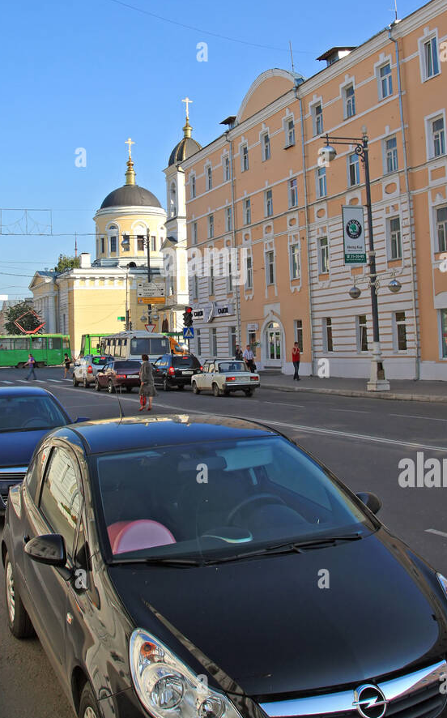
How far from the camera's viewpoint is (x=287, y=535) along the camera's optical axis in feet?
12.3

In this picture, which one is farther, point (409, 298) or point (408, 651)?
point (409, 298)

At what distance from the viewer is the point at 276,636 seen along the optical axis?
115 inches

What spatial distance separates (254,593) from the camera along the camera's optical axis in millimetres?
3191

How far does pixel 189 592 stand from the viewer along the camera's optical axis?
3.18m

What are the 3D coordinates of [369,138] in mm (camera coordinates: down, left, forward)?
(-9907, -6564, 34258)

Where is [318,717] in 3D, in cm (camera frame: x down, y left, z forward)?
(118, -31, 267)

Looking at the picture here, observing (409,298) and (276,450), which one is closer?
(276,450)

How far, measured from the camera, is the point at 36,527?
4571 millimetres

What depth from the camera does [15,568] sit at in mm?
5058

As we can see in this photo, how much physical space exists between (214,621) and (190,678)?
284 millimetres

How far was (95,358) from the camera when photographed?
139 ft

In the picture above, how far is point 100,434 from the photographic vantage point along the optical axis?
443 cm

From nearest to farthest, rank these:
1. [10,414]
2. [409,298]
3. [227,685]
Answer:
[227,685] < [10,414] < [409,298]

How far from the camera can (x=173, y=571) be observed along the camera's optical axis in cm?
335

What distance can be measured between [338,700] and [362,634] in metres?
0.31

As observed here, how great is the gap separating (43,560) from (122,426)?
1.09 metres

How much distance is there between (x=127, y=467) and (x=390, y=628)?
1539 mm

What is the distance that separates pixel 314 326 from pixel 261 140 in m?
12.8

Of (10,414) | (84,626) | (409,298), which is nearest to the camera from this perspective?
(84,626)

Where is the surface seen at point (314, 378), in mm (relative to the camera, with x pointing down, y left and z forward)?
(919, -4545, 38967)

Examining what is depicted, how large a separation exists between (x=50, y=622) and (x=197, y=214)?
53.0 metres

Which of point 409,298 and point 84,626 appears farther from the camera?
point 409,298
